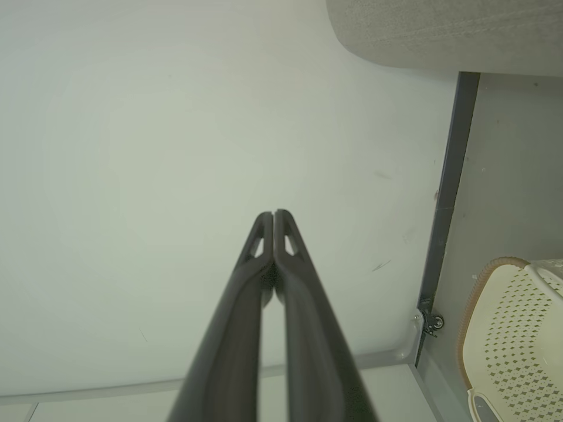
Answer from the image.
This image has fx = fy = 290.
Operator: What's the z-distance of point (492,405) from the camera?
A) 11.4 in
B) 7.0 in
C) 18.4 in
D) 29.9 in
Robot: C
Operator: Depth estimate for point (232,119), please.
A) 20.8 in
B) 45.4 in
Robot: A
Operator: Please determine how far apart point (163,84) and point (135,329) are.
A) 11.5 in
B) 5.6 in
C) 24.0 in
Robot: C
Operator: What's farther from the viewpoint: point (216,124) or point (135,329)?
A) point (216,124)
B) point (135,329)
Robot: B
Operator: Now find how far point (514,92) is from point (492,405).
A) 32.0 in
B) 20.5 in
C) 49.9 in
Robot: B
